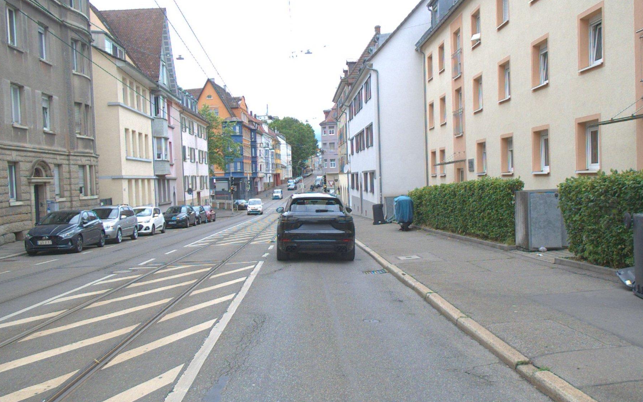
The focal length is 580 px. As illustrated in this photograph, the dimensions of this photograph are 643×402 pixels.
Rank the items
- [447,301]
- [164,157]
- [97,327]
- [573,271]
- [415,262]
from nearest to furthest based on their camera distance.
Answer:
[97,327] < [447,301] < [573,271] < [415,262] < [164,157]

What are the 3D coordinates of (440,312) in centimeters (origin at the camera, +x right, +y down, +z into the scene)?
(160, 142, 779)

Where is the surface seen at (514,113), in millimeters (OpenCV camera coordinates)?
(6809, -2939, 20440)

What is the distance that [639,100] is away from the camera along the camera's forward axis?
12.9 meters

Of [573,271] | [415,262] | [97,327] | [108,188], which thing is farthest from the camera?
[108,188]

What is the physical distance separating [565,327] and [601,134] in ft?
33.2

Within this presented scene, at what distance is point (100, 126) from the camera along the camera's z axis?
37977mm

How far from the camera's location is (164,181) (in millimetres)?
50637

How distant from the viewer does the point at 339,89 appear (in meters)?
61.3

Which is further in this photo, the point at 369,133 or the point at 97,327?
the point at 369,133

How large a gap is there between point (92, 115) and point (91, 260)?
18.7 metres

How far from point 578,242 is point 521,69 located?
10.7 m

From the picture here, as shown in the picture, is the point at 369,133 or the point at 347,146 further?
the point at 347,146

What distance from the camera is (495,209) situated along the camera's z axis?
14.7 meters

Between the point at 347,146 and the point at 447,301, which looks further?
the point at 347,146

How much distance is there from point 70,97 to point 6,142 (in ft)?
23.6

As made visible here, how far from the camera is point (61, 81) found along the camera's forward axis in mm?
30149

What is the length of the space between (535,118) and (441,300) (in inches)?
488

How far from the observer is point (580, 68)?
15542 mm

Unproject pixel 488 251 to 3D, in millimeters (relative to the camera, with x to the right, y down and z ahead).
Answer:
(3943, 1145, 13693)

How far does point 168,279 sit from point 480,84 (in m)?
17.5

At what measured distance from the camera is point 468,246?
49.6 feet

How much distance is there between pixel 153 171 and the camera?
46171 millimetres
